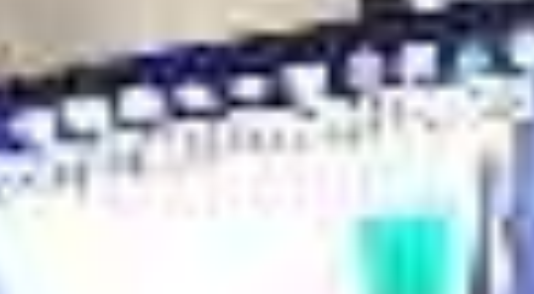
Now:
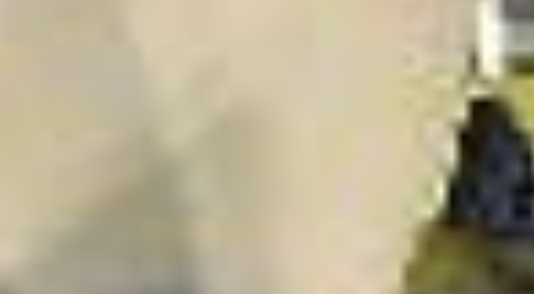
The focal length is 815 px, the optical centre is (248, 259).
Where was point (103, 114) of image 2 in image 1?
out of view
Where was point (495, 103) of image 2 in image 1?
hidden
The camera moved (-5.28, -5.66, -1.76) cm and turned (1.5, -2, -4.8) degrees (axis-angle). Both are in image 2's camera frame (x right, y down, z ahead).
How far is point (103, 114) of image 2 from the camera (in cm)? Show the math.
Match in image 1: out of view, so can't triangulate
Depth: about 26.2 cm
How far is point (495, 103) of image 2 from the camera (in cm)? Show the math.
Match in image 1: hidden, so can't triangulate
Depth: about 193.6 cm
